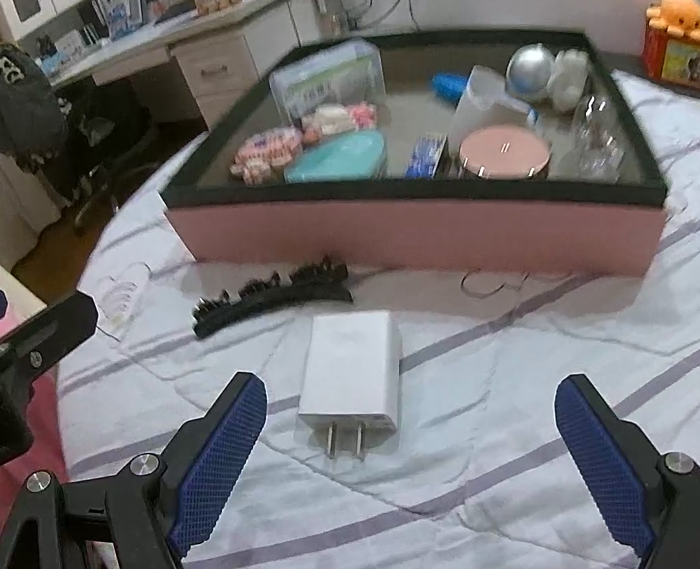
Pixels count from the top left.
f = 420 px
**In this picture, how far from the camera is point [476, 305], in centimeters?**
19.7 cm

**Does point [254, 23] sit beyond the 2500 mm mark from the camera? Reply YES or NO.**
NO

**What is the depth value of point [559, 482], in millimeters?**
132 mm

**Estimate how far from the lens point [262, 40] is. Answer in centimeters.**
105.6 cm

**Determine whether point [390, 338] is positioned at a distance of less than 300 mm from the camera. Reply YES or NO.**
YES

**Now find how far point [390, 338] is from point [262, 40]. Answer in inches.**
46.5 in

